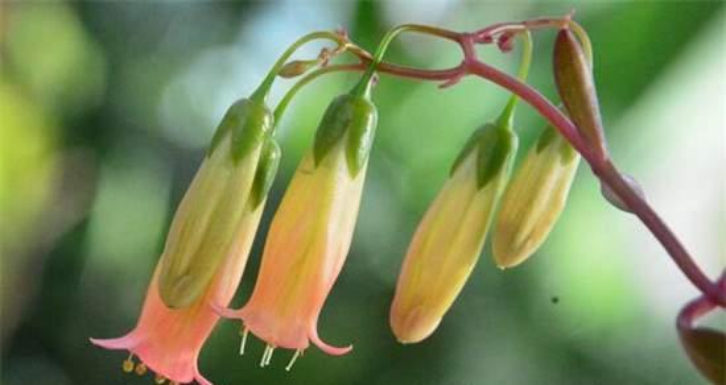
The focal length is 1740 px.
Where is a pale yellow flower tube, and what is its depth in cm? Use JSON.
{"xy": [450, 240], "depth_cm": 18.3}
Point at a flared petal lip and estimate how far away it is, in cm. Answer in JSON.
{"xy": [309, 334], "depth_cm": 18.3}
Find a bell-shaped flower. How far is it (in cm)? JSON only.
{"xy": [310, 234], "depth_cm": 18.2}
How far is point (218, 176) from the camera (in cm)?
17.8
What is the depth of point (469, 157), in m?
0.184
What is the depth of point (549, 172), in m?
0.185
